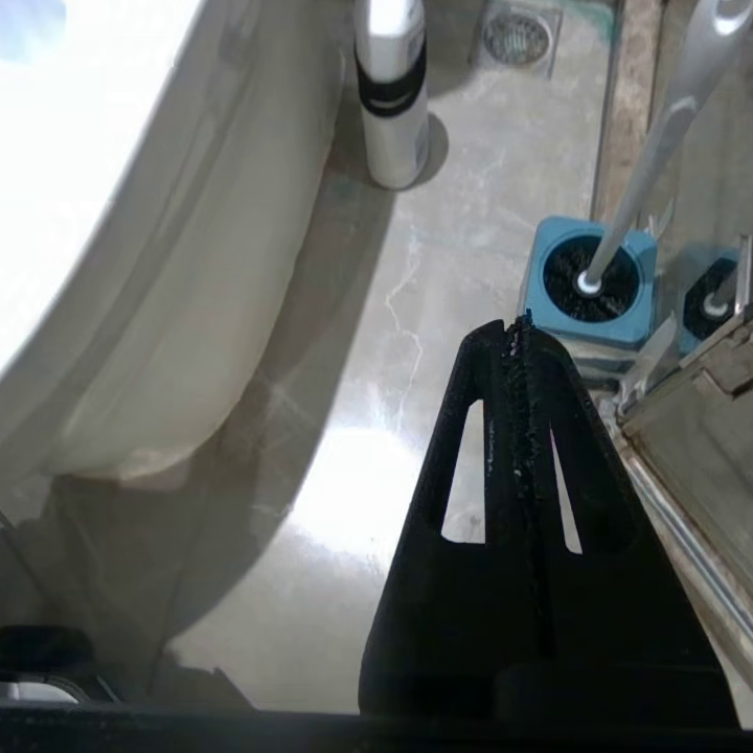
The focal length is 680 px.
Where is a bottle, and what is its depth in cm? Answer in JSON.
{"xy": [396, 106], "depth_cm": 63.8}
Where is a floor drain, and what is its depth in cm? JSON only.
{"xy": [527, 35], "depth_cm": 85.4}
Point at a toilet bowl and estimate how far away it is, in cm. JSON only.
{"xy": [48, 155], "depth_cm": 28.8}
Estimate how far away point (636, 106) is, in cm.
81.0
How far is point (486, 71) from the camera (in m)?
0.83
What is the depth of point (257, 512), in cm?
64.7
